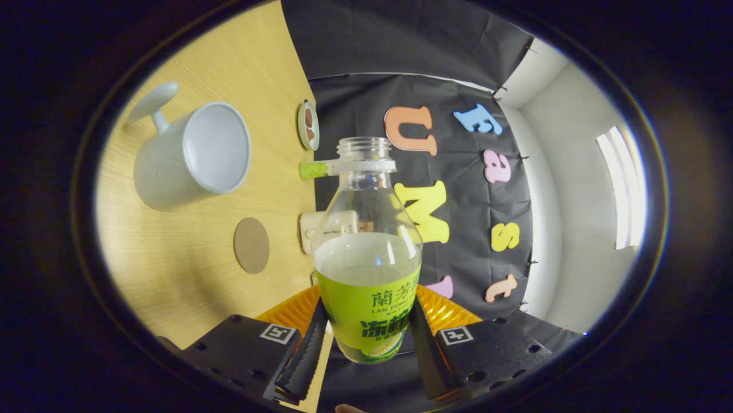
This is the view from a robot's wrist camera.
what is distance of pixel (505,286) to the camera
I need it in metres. 0.829 m.
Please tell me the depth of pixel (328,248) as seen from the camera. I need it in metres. 0.089 m.
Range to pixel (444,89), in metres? 0.844 m.
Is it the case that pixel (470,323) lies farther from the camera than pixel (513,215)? No.
